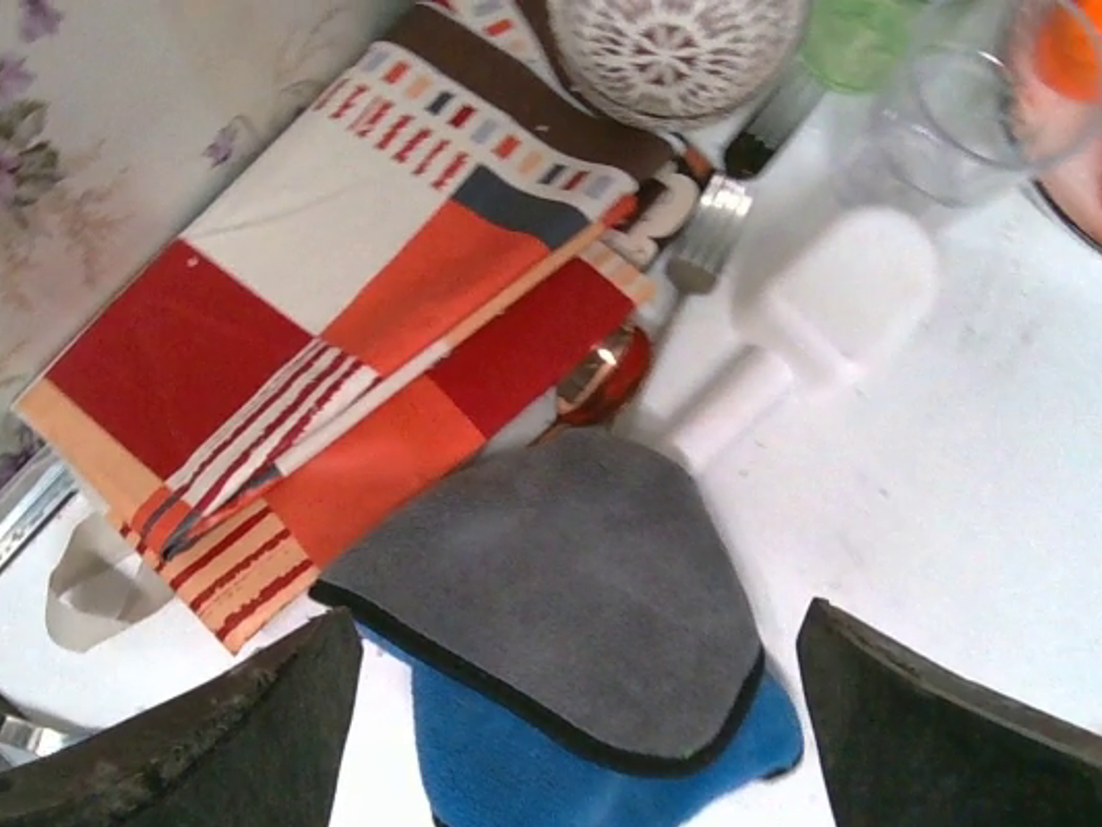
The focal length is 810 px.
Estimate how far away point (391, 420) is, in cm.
36.3
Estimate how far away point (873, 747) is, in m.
0.11
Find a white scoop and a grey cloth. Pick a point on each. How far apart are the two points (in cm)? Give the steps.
White scoop: pixel (856, 294), depth ≈ 35.8 cm
Grey cloth: pixel (561, 577), depth ≈ 34.2 cm
Offset across the image ≈ 18.1 cm
Depth offset = 35.8 - 34.2 = 1.6 cm
Distance = √(offset across the image² + depth offset²) = √(18.1² + 1.6²) = 18.2 cm
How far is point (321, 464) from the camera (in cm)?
36.0
